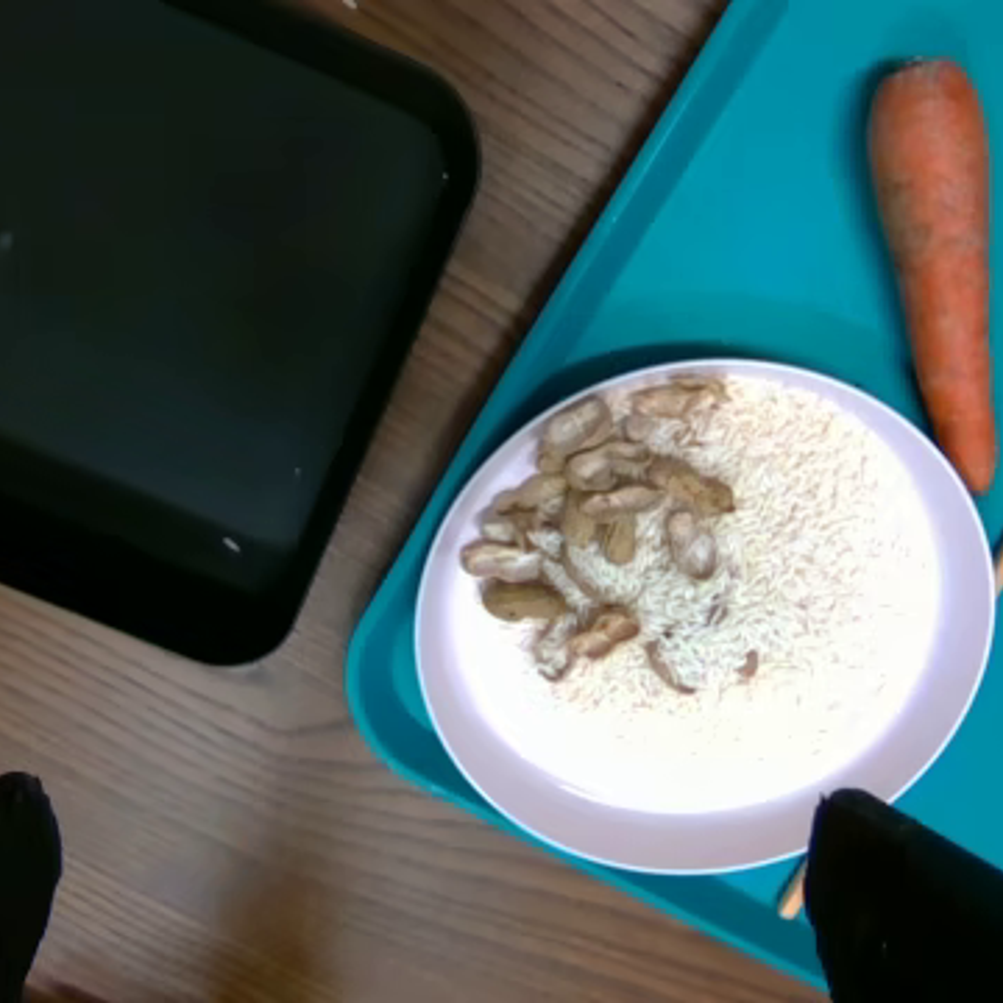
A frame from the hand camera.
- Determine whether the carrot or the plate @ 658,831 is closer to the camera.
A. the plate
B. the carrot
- B. the carrot
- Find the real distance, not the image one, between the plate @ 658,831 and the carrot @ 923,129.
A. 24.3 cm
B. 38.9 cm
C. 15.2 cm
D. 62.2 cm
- A. 24.3 cm
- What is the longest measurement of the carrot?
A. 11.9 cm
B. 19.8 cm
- A. 11.9 cm
